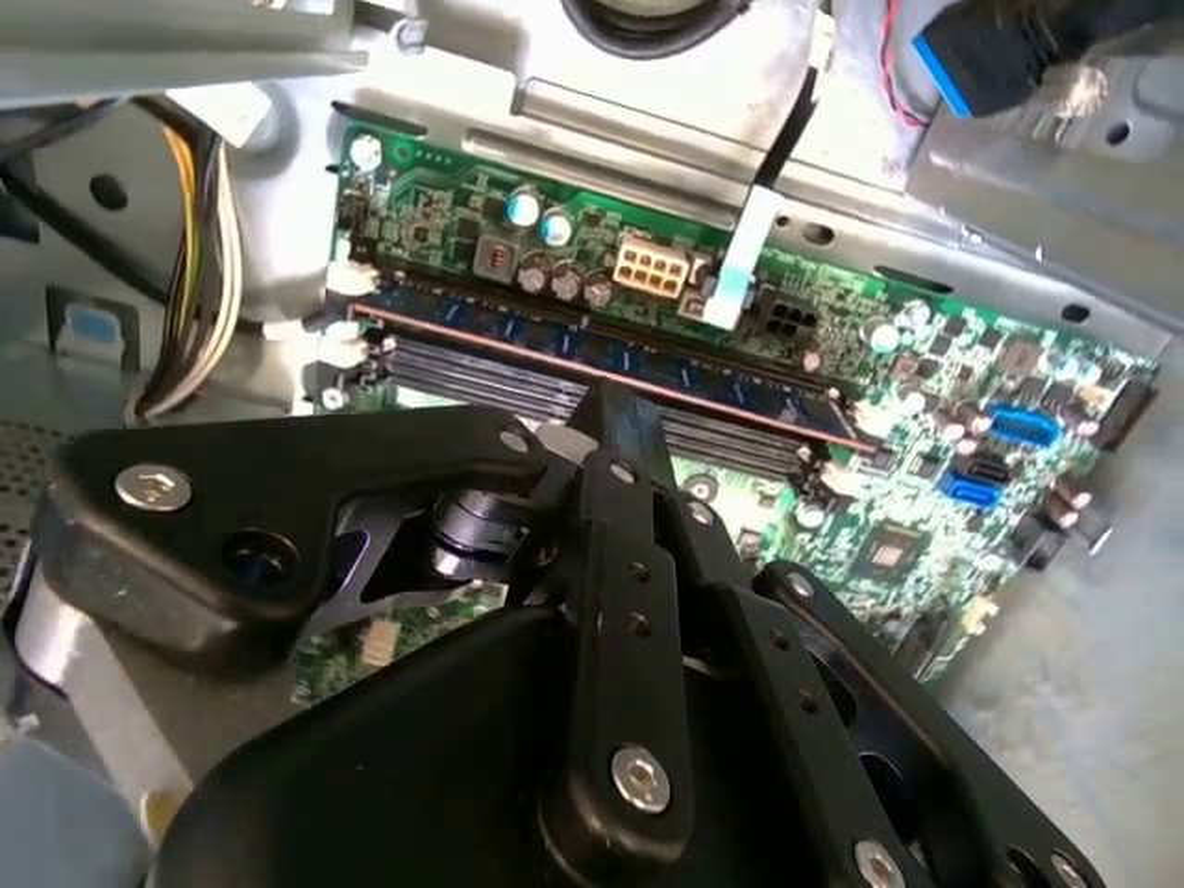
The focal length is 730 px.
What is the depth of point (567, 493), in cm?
11.6
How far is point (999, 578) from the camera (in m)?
0.256
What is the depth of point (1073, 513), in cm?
23.0
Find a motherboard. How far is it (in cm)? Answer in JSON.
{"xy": [918, 463], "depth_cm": 23.3}
